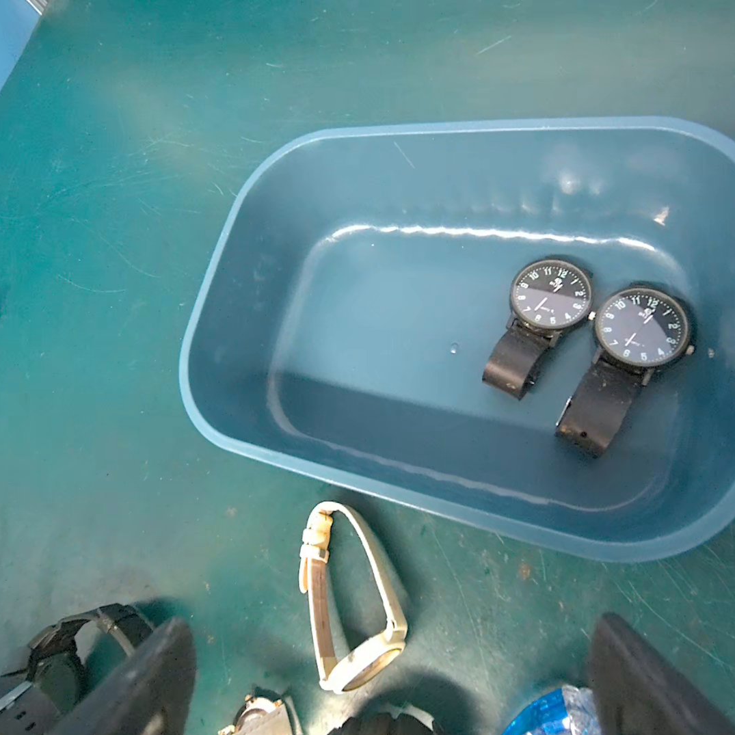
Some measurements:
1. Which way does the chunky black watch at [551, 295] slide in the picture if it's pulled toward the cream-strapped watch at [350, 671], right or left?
left
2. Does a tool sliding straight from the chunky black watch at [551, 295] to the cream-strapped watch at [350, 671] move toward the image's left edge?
yes
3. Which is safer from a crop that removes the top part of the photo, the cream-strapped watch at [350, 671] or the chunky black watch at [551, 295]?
the cream-strapped watch
